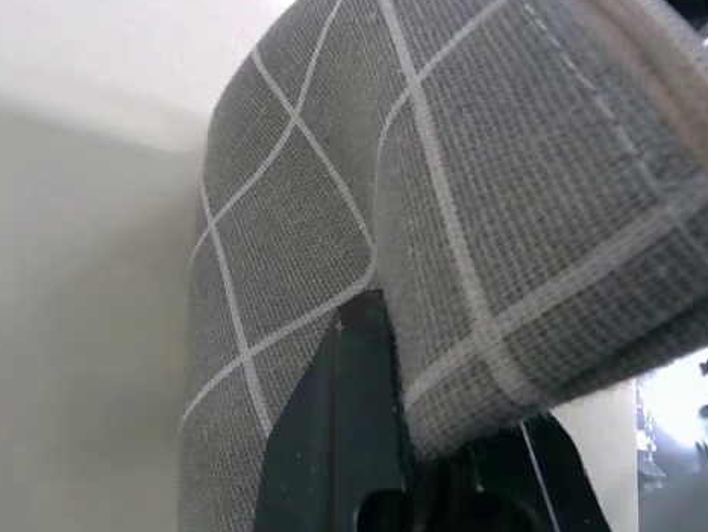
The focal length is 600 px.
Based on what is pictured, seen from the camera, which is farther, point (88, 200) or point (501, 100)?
point (88, 200)

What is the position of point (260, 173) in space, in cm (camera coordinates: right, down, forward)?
(-2.0, -2.0, 13.1)

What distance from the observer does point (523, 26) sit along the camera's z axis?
0.073m

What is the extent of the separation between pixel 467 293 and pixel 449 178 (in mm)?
15

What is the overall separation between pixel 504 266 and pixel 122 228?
13.3cm

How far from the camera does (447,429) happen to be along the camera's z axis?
62 millimetres

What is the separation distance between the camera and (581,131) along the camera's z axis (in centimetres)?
6.2

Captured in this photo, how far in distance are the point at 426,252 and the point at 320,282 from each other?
0.042 meters

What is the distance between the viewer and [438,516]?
63 millimetres

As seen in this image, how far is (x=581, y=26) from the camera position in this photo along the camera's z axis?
68mm

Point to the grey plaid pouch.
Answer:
[369, 255]

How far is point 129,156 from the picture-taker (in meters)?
0.186

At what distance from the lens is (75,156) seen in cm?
17.5

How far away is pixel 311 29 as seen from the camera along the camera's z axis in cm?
12.3

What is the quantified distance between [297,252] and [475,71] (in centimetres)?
5.2

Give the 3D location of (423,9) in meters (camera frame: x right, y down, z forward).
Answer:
(0.010, -0.039, 0.090)

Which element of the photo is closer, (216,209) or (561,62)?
(561,62)
